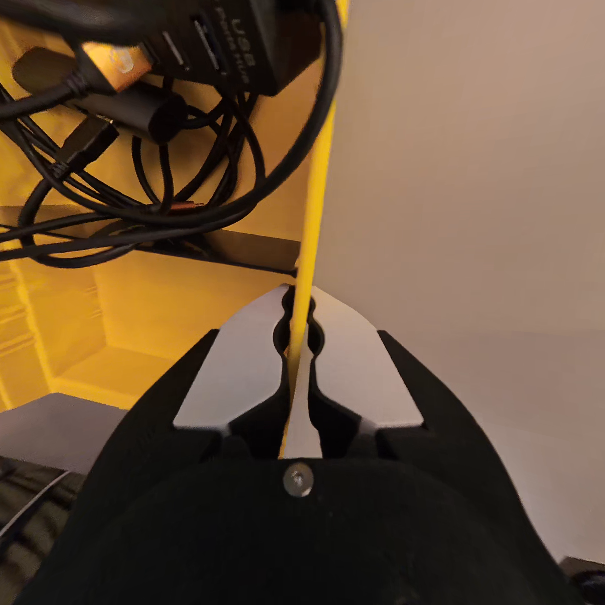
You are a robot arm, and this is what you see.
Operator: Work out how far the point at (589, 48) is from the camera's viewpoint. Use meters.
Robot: 0.126 m
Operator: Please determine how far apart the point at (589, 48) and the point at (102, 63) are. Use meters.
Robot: 0.220 m
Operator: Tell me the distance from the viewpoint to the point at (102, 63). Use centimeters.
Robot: 9.0 cm
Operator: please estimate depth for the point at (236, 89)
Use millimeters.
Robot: 93 mm
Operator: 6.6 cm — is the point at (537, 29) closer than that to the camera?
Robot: no
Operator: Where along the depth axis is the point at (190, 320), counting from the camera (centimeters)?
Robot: 21.9 cm
